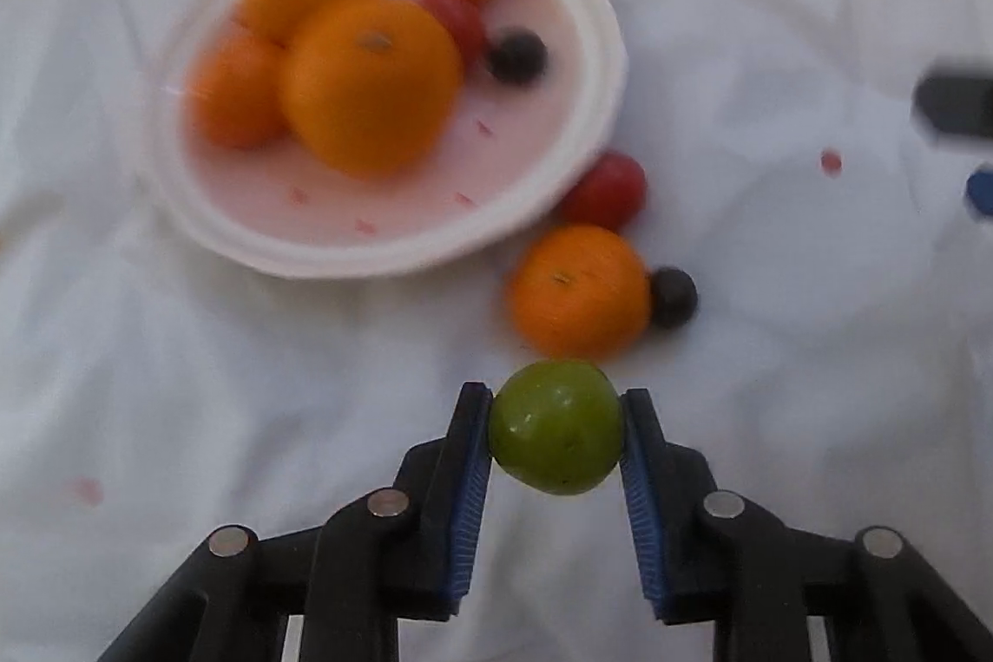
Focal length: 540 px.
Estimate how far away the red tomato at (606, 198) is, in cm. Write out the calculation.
True size ≈ 2.3 cm
Edges: (582, 177), (632, 221)
Size in the image = √((632 - 582)² + (221 - 177)²) = 67 px
Distance from the camera = focal length × true size / size in the image = 540 × 2.3 / 67 = 18.5 cm
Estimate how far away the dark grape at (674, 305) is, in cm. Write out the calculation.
True size ≈ 2.1 cm
Edges: (674, 267), (674, 330)
Size in the image = 330 - 267 = 63 px
Distance from the camera = focal length × true size / size in the image = 540 × 2.1 / 63 = 18.0 cm
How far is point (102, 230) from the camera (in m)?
0.160
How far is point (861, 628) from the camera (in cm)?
5.3
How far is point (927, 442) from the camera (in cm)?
16.6
